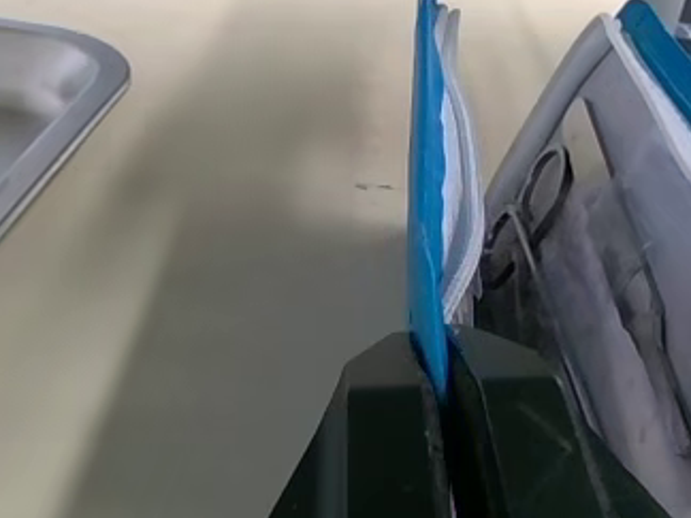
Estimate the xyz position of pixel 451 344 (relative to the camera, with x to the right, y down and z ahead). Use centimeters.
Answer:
(1.1, 0.9, 8.8)

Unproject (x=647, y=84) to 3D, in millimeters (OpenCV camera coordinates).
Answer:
(61, -35, 169)

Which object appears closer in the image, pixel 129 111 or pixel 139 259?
pixel 139 259

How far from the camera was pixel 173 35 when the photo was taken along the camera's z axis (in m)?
0.384

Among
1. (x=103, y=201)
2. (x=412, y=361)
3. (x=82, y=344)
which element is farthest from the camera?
(x=103, y=201)

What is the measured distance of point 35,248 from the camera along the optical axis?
0.770 ft

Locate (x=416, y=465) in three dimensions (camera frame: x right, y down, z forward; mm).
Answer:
(6, 16, 67)

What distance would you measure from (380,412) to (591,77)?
146 millimetres

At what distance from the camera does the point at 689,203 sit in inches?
5.35

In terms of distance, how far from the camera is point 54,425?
0.180 meters

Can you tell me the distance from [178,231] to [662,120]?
14.4cm

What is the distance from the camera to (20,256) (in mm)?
230

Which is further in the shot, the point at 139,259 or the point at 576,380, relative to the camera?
the point at 139,259

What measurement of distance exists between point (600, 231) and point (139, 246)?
0.434 feet

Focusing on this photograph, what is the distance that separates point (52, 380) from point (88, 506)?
38mm

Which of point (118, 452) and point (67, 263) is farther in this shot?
point (67, 263)

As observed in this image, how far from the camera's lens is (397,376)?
0.256ft

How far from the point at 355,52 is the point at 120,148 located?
14.0 centimetres

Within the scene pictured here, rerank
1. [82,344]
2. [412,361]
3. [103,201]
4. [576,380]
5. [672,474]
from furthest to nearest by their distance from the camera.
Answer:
[103,201] → [82,344] → [576,380] → [672,474] → [412,361]

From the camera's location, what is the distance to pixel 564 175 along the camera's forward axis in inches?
7.36

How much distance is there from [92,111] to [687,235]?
0.651 feet

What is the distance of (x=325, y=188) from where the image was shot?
10.97 inches

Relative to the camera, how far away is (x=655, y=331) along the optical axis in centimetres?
13.5
